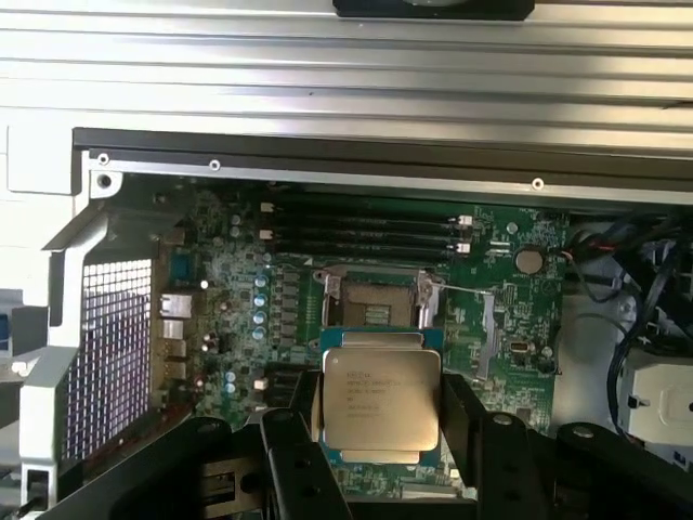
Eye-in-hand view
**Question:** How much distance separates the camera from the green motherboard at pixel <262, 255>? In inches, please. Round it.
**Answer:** 13

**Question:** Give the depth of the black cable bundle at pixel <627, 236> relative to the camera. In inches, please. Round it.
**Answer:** 13

